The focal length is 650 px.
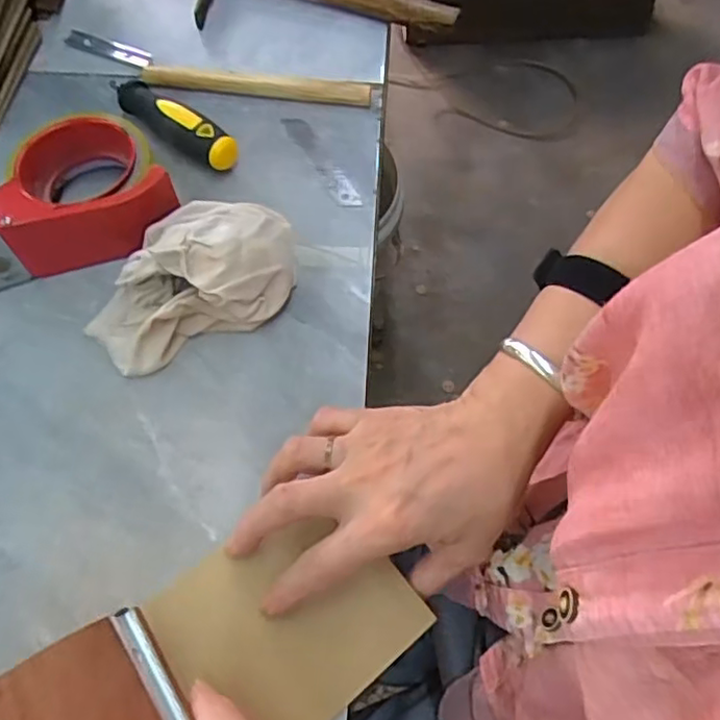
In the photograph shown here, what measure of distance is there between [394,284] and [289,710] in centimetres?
99.9

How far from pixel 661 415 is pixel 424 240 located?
3.931ft

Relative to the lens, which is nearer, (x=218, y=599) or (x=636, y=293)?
(x=636, y=293)

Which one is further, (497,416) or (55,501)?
(55,501)

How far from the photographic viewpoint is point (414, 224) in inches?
54.26

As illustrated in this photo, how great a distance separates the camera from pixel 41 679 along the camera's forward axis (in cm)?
26.4

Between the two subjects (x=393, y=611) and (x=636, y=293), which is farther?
(x=393, y=611)

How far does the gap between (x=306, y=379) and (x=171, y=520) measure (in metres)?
0.119

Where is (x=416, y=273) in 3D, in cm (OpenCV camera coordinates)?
(11.4, -17.6, 131.8)

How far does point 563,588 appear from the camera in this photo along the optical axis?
24.8 cm

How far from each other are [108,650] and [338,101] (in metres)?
0.426

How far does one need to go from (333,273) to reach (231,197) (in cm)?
11.1

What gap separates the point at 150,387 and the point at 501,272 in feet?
3.411

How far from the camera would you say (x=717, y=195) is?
337mm

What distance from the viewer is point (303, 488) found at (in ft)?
1.132

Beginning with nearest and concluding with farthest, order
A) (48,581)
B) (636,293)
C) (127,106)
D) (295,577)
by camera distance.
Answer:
(636,293) → (295,577) → (48,581) → (127,106)

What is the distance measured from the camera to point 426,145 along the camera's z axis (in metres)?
1.512

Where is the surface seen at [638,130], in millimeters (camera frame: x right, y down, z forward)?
(622, -513, 1429)

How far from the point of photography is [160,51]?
55.6cm

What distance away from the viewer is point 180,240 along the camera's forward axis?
41.9 cm

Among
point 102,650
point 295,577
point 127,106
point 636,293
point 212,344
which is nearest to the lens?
point 636,293

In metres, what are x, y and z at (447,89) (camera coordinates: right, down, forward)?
(0.221, -0.685, 1.629)

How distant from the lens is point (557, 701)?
34.3cm
